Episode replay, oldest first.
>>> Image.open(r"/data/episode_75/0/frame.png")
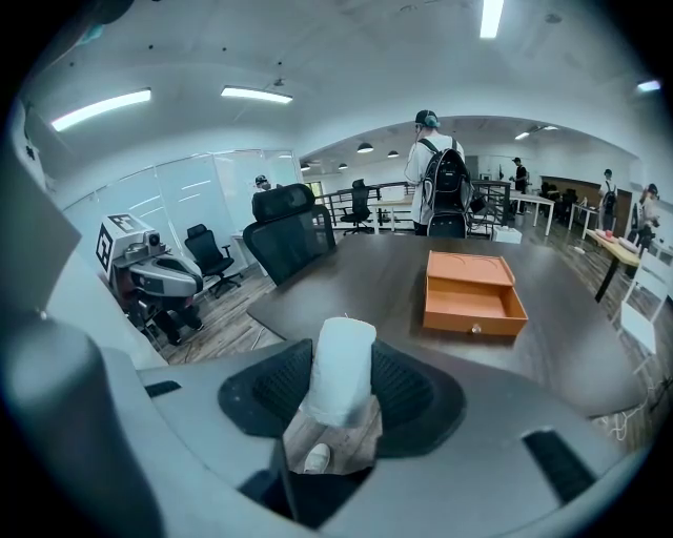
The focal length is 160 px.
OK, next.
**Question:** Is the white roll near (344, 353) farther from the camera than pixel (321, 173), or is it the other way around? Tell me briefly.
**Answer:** That's pixel (321, 173).

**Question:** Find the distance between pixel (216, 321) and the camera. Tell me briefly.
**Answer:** About 5.7 ft from the camera.

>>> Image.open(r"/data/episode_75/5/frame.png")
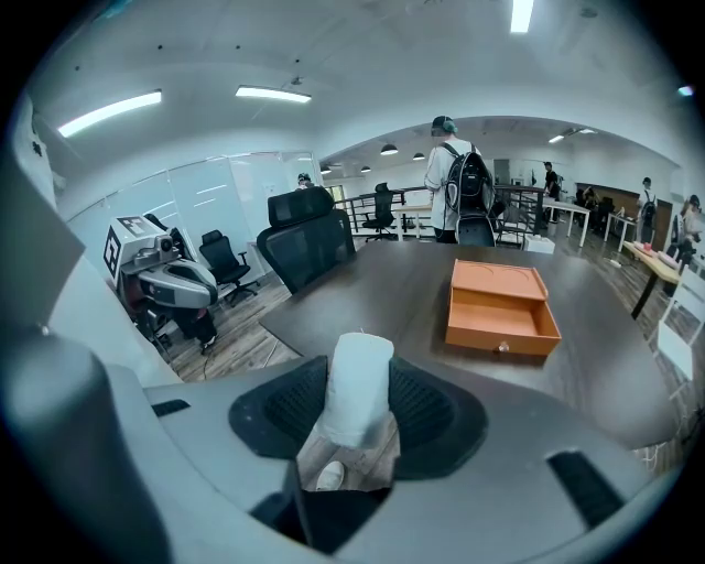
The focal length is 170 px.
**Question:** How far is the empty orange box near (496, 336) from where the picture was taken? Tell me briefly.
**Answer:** Roughly 0.8 ft.

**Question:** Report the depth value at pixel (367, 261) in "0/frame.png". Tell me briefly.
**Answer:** The camera is 2.3 ft from pixel (367, 261) in "0/frame.png".

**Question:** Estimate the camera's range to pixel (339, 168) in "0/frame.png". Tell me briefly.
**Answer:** 14.3 ft, roughly.

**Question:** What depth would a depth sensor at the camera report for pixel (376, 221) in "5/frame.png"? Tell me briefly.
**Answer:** It's roughly 11.1 ft from the lens.

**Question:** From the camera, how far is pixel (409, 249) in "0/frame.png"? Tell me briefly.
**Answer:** Pixel (409, 249) in "0/frame.png" sits about 2.4 ft away.

